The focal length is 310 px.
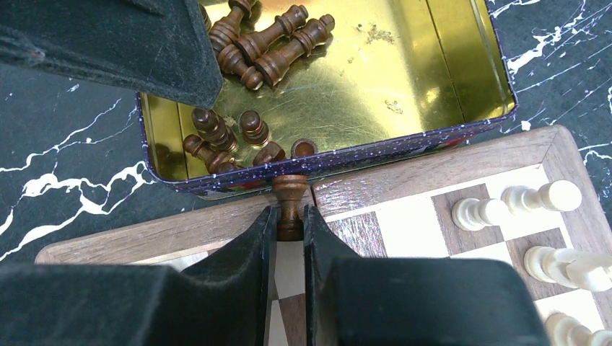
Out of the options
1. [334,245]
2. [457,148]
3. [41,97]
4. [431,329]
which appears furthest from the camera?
[41,97]

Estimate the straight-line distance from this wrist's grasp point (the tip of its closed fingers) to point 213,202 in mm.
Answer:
57

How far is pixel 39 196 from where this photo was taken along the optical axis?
185 mm

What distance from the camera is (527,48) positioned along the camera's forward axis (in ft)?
0.660

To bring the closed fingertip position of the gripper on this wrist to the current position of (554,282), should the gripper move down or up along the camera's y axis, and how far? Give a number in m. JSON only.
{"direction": "down", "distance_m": 0.032}

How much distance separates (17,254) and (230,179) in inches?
5.83

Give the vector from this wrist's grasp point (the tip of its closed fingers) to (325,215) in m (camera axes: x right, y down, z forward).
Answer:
(0.017, 0.002, 0.008)

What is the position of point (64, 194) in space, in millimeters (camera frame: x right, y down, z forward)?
(-145, 11, 185)

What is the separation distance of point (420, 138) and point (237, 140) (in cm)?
10.1

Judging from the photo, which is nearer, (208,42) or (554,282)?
(208,42)

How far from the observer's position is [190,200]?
0.184m

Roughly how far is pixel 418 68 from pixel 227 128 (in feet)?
0.397

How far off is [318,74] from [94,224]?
0.527 feet

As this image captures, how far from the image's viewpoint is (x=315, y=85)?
191mm

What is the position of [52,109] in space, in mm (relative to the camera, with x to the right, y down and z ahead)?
(-160, -42, 194)

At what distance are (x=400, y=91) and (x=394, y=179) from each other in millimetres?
62

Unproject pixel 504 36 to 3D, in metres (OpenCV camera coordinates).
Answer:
(0.129, -0.092, 0.203)

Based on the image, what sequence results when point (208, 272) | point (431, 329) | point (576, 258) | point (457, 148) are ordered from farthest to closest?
1. point (457, 148)
2. point (576, 258)
3. point (208, 272)
4. point (431, 329)

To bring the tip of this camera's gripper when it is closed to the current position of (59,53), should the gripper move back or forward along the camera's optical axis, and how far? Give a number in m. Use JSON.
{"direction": "back", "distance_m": 0.075}

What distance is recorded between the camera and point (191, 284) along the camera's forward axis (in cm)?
4.1

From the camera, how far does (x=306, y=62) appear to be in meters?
0.193

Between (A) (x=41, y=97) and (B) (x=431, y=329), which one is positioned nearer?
(B) (x=431, y=329)

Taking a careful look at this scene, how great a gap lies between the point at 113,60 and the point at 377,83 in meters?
0.145

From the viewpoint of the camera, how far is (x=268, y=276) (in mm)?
98

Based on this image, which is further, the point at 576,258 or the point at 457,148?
the point at 457,148

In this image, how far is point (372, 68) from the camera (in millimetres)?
193

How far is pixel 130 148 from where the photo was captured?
0.190 meters
